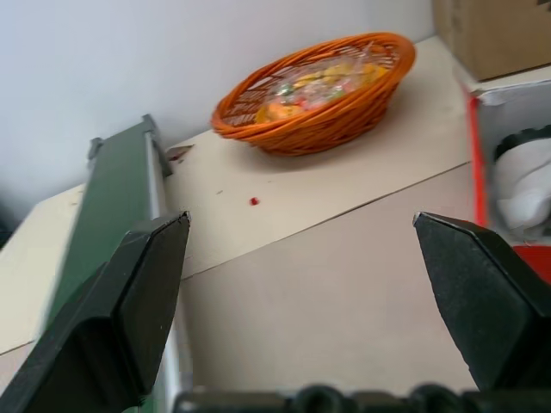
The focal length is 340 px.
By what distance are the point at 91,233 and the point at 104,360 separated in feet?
0.89

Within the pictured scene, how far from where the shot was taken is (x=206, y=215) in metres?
0.39

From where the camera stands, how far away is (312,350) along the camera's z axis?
0.21 metres

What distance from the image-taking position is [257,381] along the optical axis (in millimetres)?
208

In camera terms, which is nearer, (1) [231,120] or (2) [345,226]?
(2) [345,226]

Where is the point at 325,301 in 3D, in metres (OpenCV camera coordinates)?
(0.035, 0.068, 0.240)

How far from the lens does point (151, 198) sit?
0.32m

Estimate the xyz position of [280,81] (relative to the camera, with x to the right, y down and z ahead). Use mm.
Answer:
(8, -197, 537)

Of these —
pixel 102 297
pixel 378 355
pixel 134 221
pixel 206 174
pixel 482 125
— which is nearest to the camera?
pixel 102 297

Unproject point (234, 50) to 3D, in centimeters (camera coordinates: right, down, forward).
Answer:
(-6.8, -26.2, 57.0)

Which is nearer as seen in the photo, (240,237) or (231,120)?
(240,237)

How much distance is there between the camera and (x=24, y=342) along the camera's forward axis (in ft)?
1.04

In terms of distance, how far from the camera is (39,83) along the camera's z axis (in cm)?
55.2

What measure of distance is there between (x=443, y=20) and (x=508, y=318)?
565 millimetres

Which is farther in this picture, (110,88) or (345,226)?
(110,88)

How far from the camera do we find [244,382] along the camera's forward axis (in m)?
0.21

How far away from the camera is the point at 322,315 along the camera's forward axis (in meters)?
0.23

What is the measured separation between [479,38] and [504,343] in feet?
1.43

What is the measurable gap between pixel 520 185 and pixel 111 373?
0.791 ft

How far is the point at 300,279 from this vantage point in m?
0.27

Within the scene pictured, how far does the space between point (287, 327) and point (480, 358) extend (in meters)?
0.17

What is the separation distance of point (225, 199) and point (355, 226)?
173mm

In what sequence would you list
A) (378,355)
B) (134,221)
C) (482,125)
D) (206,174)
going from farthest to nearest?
(206,174)
(134,221)
(482,125)
(378,355)
